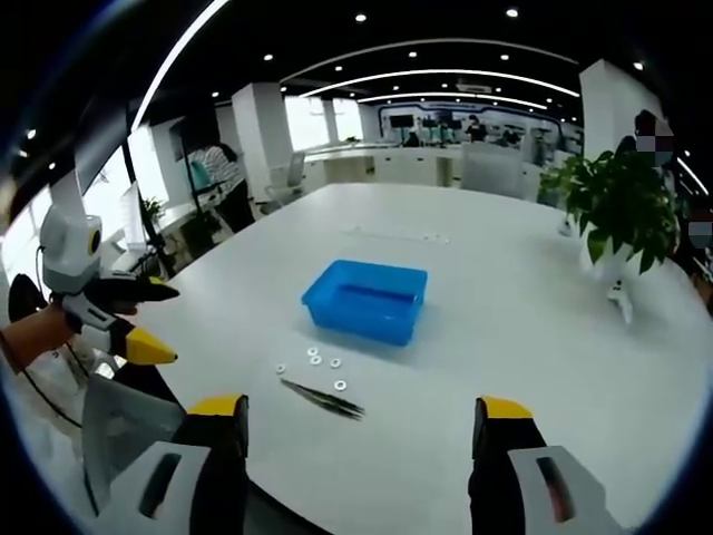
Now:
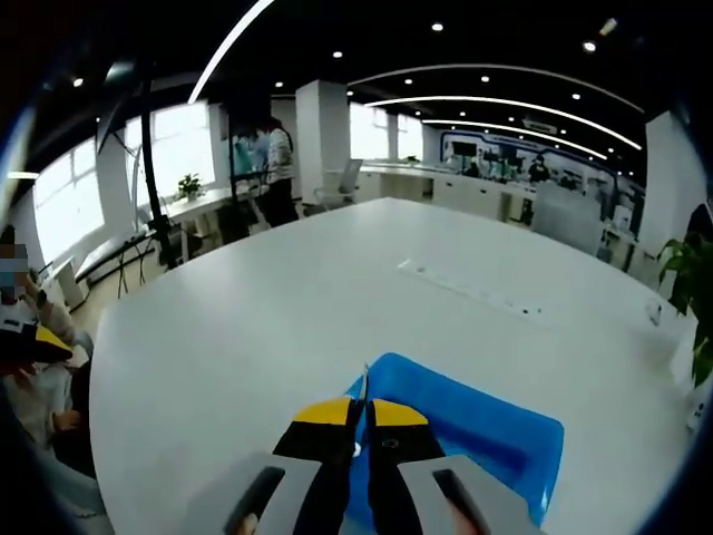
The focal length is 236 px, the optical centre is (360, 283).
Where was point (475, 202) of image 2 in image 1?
[413, 171]
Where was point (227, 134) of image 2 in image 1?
[182, 154]
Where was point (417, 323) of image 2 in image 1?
[356, 256]
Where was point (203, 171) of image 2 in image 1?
[158, 192]
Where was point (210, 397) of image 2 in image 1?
[251, 316]
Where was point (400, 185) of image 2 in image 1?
[343, 166]
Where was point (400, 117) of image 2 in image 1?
[335, 101]
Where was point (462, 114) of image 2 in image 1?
[396, 88]
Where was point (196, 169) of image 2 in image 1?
[153, 193]
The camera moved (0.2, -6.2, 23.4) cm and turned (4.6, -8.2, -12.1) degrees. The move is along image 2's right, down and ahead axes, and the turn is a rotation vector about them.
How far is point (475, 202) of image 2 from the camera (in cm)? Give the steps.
Same point in image 1: (413, 171)
Lens distortion: too large to triangulate
Depth ≈ 194.9 cm
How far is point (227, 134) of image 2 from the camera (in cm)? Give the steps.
Same point in image 1: (182, 154)
Lens distortion: too large to triangulate
Depth ≈ 111.3 cm
